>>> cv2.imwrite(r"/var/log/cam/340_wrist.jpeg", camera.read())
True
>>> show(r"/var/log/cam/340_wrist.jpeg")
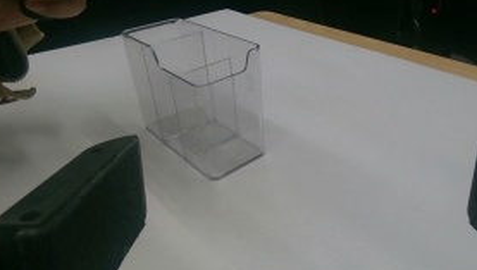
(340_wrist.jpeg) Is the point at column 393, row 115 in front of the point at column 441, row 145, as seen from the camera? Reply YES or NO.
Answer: NO
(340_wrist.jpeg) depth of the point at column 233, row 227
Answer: 269 mm
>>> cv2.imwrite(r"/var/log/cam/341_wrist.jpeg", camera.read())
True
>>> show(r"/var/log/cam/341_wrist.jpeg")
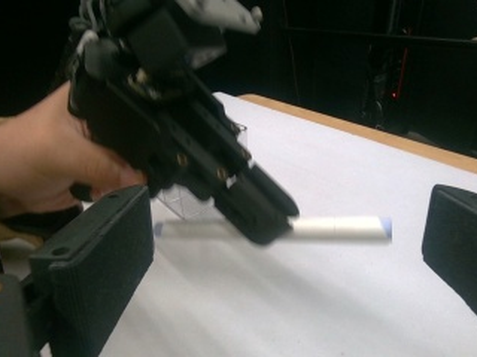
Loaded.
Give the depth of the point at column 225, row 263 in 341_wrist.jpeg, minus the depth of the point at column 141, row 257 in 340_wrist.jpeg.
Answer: 41 mm
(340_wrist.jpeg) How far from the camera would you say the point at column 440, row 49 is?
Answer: 2011 mm
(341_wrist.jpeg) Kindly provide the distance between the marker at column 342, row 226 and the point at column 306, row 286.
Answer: 119 mm
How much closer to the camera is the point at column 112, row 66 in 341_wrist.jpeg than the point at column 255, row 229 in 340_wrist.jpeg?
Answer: 110 mm
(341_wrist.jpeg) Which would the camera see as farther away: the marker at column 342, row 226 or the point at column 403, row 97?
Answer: the point at column 403, row 97
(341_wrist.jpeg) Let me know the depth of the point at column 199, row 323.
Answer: 241 mm
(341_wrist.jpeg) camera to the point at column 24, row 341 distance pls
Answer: 45 mm
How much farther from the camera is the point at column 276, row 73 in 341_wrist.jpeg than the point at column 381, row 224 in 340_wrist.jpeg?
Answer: 1568 mm
